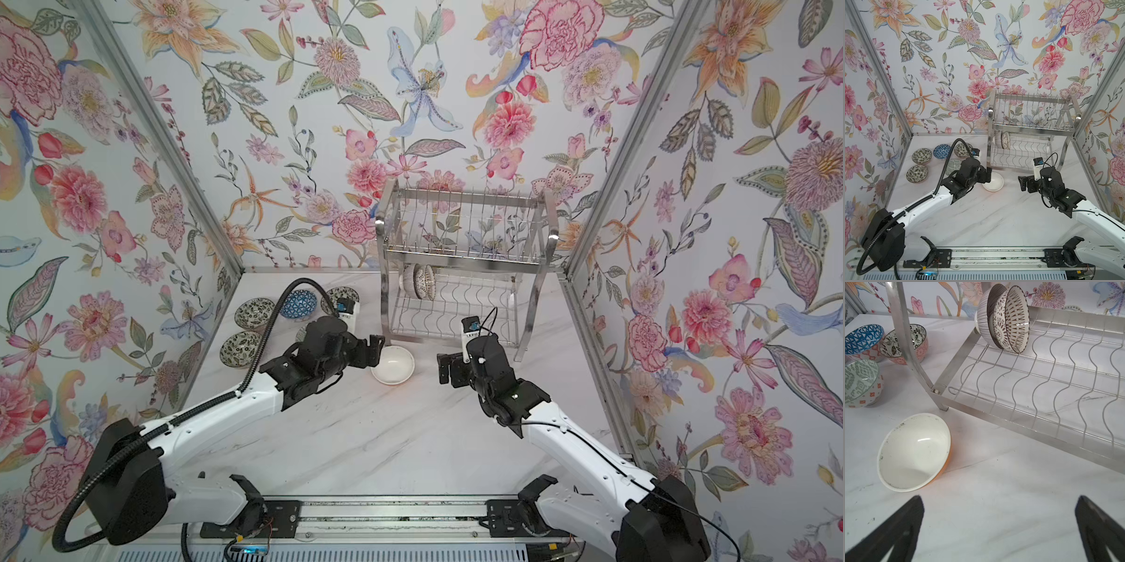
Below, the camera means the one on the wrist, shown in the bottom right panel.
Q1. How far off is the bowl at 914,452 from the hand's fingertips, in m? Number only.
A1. 0.264

